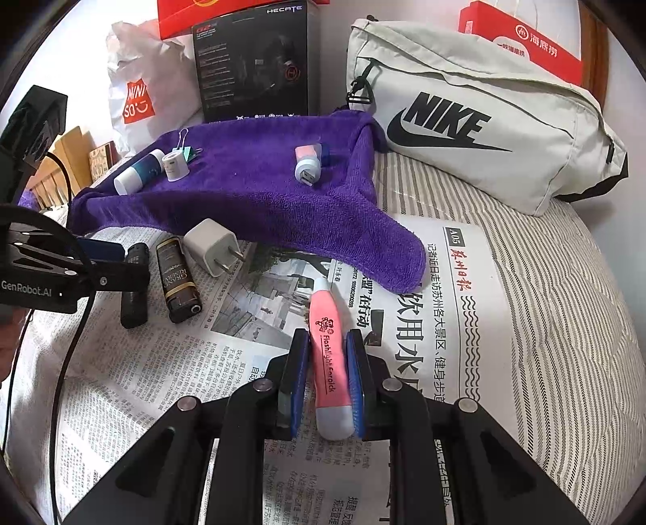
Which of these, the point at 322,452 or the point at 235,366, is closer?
the point at 322,452

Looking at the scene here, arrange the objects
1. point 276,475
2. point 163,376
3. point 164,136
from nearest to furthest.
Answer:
point 276,475 → point 163,376 → point 164,136

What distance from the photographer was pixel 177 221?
6.84 inches

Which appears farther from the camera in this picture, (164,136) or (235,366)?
(164,136)

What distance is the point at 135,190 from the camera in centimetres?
22.6

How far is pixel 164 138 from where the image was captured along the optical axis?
0.296 m

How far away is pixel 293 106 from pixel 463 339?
407mm

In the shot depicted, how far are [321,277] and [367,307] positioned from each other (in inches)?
1.36

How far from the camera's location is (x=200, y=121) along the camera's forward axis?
0.375 meters

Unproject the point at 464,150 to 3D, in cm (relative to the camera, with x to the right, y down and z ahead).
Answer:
(14.6, -13.3, 21.3)

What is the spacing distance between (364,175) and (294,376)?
147 millimetres

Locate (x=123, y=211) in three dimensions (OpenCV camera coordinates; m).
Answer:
(-0.204, -0.063, 0.179)

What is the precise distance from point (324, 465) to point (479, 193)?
0.290 meters

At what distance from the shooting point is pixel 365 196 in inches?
5.89

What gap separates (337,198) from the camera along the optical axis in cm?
14.3

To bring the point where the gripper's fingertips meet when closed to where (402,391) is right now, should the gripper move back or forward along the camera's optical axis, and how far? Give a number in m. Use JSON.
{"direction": "back", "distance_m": 0.057}

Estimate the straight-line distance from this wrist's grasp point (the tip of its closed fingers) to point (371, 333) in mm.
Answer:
23

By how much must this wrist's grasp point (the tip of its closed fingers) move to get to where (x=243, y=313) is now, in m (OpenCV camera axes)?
(-0.051, -0.014, 0.009)

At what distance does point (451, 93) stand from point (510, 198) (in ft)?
0.435

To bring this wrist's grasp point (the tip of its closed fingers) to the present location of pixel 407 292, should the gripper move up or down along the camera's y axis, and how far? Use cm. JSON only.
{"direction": "up", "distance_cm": 2.6}

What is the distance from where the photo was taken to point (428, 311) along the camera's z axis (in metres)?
0.136

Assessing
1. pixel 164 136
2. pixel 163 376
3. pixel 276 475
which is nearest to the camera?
pixel 276 475

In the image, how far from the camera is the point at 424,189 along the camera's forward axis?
22.9 cm

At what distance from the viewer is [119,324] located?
0.414ft

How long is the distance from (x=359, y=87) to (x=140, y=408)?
1.176 feet

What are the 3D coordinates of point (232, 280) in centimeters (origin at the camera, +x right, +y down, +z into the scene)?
(-6.3, 0.4, 15.4)

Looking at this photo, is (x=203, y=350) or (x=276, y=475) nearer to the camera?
(x=276, y=475)
